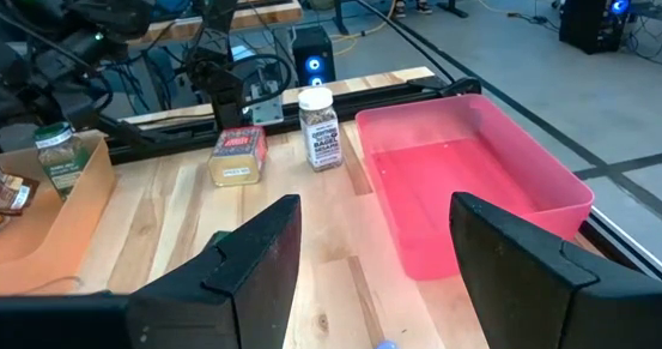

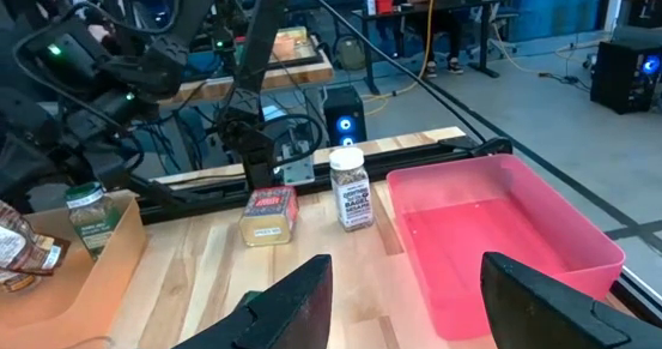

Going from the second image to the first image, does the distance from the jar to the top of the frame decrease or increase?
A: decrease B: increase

A

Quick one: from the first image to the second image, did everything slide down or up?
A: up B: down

B

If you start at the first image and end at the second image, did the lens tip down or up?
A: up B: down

A

